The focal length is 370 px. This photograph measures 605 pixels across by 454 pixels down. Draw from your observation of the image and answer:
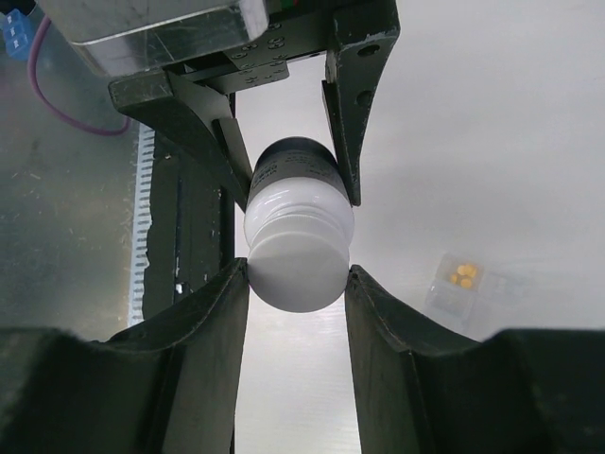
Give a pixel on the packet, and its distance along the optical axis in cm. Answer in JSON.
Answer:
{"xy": [467, 288], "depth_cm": 36.2}

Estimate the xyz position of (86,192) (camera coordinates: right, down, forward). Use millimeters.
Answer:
(-306, -48, 518)

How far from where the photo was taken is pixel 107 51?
0.076 m

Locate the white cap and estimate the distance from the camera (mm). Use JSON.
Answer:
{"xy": [297, 267], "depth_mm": 136}

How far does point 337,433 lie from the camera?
0.367 m

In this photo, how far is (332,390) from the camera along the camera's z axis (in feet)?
1.237

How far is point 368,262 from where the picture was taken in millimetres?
395

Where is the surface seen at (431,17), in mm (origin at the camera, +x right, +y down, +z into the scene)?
(152, -248, 436)

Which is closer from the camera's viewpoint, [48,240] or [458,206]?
[458,206]

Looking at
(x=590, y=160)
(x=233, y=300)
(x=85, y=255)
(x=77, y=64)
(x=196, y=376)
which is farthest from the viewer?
(x=77, y=64)

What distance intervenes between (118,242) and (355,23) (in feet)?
1.502

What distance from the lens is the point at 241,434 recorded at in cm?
39.2

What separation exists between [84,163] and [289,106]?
313 mm

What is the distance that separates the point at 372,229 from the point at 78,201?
16.17 inches

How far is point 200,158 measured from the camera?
171 millimetres

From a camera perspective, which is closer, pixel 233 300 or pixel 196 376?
pixel 196 376

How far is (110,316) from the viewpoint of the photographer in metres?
0.464

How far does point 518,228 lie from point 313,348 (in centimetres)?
24.0

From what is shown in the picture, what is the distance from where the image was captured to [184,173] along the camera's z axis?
479 millimetres
